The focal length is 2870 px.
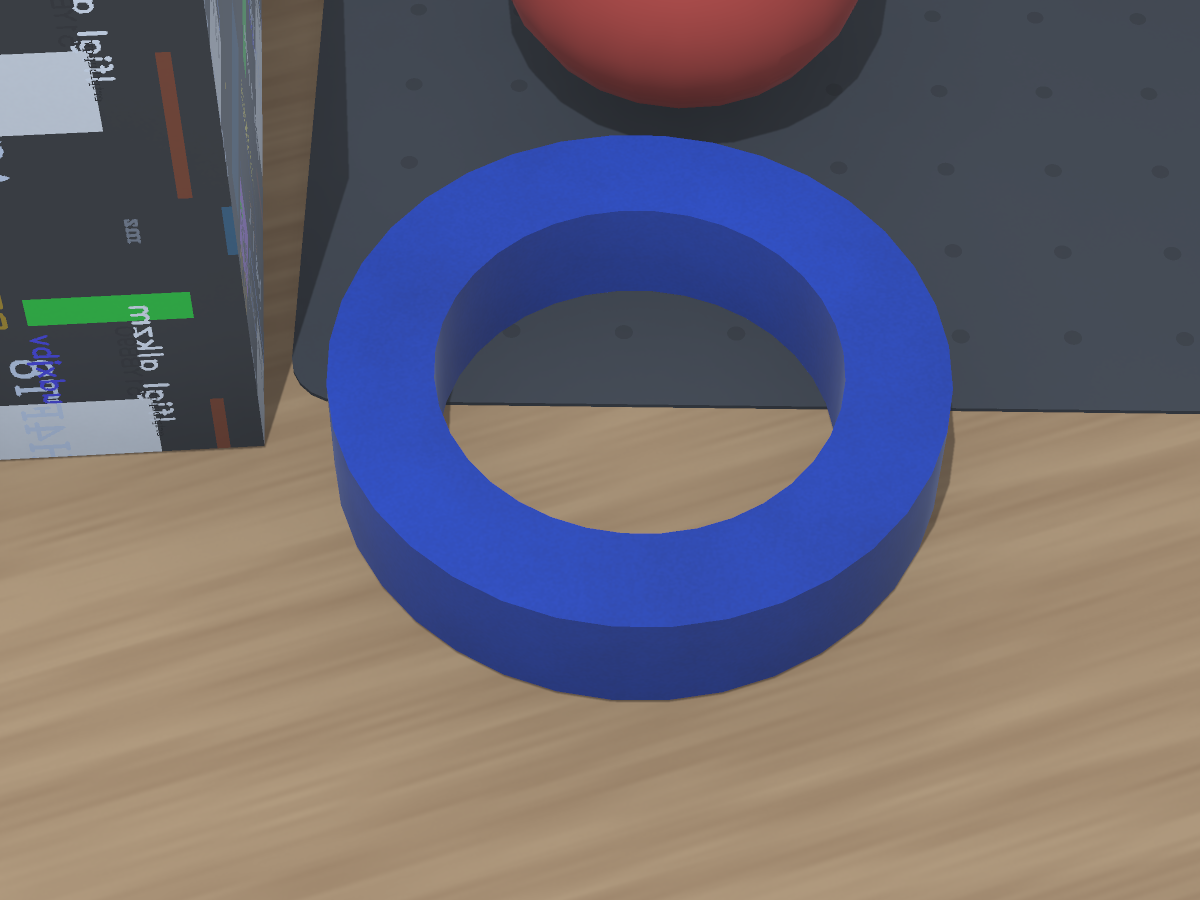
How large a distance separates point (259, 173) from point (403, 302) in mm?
58

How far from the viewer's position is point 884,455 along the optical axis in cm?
51.9

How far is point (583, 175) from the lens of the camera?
0.559 meters

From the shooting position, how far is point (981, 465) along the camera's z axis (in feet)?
1.801

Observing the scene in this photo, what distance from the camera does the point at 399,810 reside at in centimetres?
50.3

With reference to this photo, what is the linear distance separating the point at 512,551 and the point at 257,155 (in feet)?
0.384

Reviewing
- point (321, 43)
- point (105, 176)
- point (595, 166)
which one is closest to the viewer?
point (105, 176)

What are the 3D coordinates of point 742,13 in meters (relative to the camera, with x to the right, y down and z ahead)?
(0.028, -0.084, 0.556)

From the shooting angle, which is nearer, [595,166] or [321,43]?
[595,166]

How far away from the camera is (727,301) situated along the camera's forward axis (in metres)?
0.568

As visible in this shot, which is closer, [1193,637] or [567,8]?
[1193,637]

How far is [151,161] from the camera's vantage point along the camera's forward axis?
48.3cm

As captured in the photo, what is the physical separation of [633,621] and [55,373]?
118 mm

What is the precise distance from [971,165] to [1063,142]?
21 mm

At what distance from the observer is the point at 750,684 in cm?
51.9

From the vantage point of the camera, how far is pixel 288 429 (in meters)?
0.552

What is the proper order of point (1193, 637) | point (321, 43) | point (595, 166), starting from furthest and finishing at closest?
point (321, 43), point (595, 166), point (1193, 637)

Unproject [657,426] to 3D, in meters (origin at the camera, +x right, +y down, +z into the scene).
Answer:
(0.011, -0.005, 0.554)

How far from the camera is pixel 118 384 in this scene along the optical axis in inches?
20.88

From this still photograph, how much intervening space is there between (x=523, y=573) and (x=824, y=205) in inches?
4.06

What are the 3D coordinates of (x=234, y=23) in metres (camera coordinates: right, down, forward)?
(-0.067, -0.078, 0.526)

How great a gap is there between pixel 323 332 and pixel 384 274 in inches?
1.10
